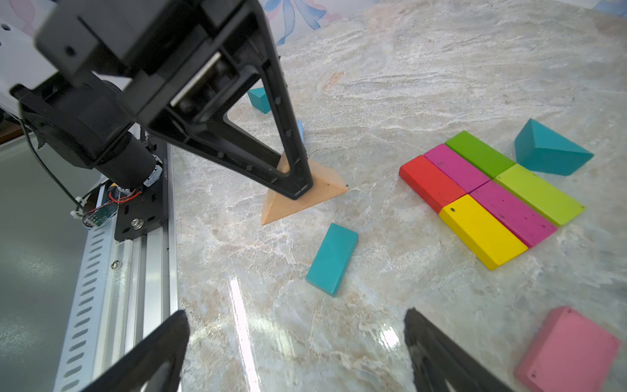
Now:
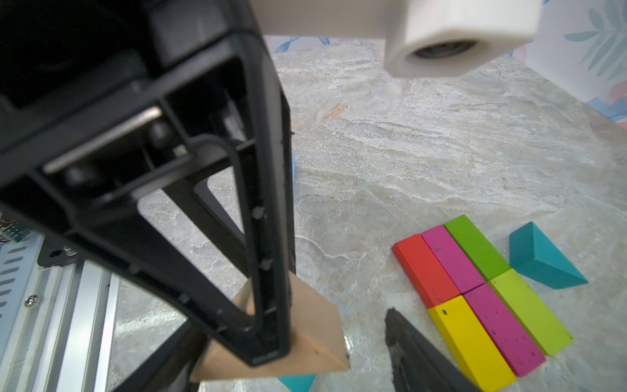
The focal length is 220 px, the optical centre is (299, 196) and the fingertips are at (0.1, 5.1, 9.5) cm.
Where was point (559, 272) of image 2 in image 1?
[563, 153]
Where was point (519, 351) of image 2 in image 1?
[529, 227]
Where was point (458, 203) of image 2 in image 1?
[460, 125]
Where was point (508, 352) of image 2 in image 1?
[518, 229]
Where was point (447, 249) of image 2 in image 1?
[450, 161]
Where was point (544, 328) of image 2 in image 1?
[553, 204]
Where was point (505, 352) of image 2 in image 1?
[514, 230]
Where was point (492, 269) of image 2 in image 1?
[497, 168]
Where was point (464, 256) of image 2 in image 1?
[467, 163]
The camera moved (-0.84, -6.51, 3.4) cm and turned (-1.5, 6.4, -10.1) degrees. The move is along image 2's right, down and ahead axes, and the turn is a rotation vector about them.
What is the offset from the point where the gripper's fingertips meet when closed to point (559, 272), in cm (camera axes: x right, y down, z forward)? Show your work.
In image 1: (563, 153)
Lens distortion: small, but non-square pixels can throw off triangulation
Depth by eye ~ 20.0 cm
Right of the camera ~ 23.7 cm
Down from the camera ~ 6.5 cm
From the fingertips = (right, down, depth) - fingertips = (23.7, 6.5, 20.0) - (0.1, 5.1, 9.5) = (23.6, 1.4, 10.5) cm
If I closed now, would that point be between the fingertips? no
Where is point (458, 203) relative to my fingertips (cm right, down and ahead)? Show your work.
In image 1: (460, 125)
Lens distortion: small, but non-square pixels can throw off triangulation
Depth by eye ~ 26.7 cm
Right of the camera = (x - centre x) * depth / focal length = (458 - 299) * 26.7 / 220 = 19.3 cm
Down from the camera = (y - centre y) * depth / focal length = (203 - 196) * 26.7 / 220 = 0.8 cm
From the fingertips = (right, down, depth) - fingertips = (19.3, 0.8, 26.7) - (0.1, 5.1, 9.5) = (19.2, -4.3, 17.2) cm
If I closed now, would that point be between the fingertips? no
